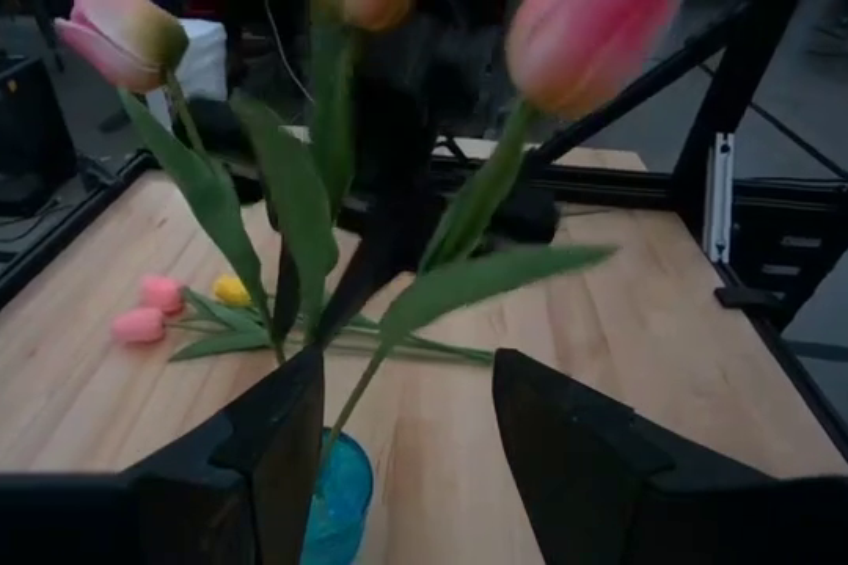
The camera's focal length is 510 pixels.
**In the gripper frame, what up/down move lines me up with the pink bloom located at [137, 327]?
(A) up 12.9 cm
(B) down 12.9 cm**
(B) down 12.9 cm

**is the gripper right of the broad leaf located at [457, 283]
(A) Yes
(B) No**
(B) No

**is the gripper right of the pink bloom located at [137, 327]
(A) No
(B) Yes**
(B) Yes

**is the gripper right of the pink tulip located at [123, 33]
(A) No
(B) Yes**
(B) Yes

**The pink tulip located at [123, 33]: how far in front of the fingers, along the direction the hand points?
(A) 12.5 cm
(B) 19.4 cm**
(A) 12.5 cm

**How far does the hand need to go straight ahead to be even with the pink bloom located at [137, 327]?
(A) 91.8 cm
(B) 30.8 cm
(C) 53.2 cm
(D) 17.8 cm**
(B) 30.8 cm

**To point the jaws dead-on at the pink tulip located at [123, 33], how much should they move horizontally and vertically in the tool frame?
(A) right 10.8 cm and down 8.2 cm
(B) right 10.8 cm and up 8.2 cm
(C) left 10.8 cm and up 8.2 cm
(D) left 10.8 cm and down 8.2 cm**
(C) left 10.8 cm and up 8.2 cm

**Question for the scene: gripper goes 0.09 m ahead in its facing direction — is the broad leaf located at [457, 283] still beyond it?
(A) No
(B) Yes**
(A) No

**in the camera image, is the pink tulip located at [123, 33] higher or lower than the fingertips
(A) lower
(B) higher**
(B) higher

